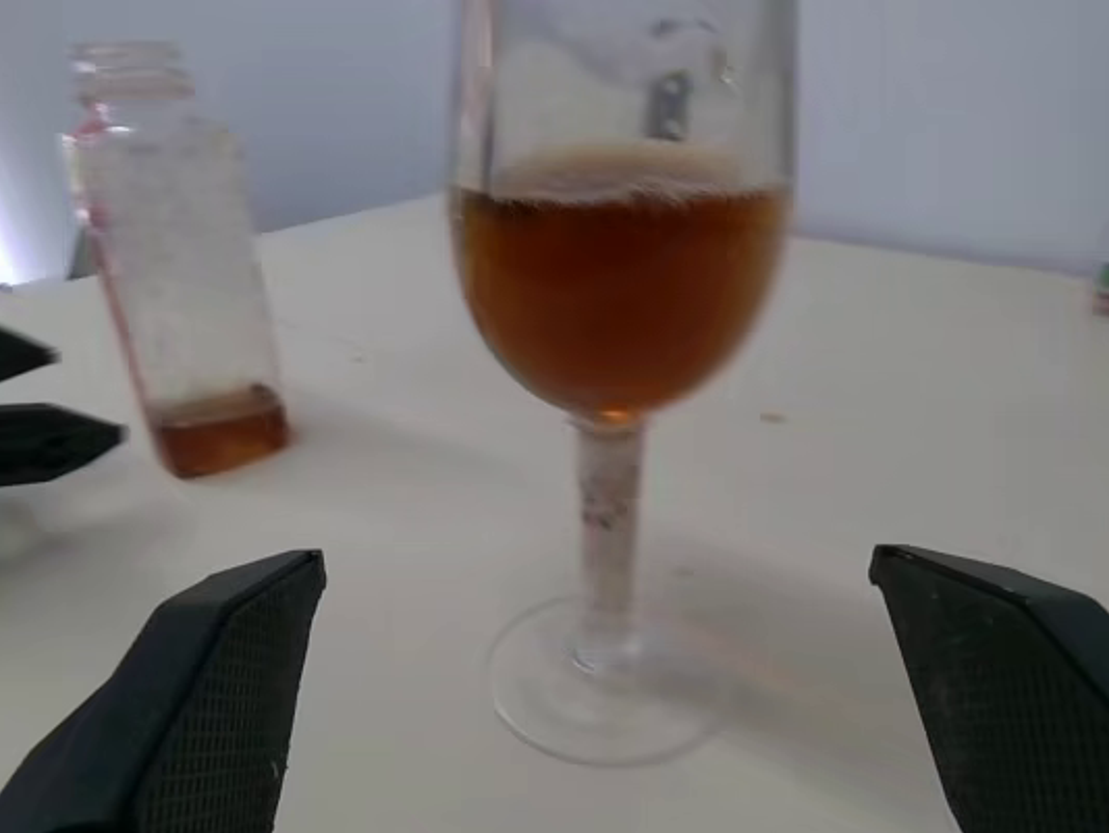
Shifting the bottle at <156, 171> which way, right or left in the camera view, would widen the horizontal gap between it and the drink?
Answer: left
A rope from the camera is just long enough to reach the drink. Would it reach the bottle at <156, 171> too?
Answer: no
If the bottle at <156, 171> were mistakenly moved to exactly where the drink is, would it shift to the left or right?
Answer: right
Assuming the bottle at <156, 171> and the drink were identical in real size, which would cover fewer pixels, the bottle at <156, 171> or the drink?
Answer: the bottle
